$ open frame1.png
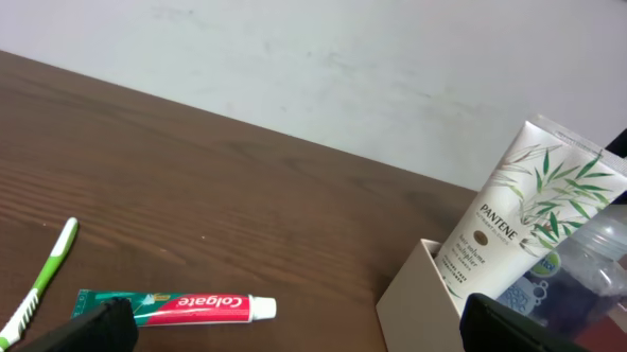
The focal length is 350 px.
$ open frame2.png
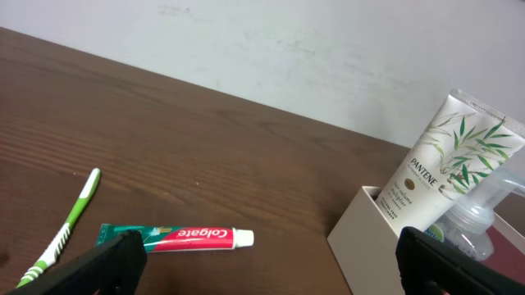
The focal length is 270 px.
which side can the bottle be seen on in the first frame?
right

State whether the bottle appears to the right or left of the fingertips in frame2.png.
right

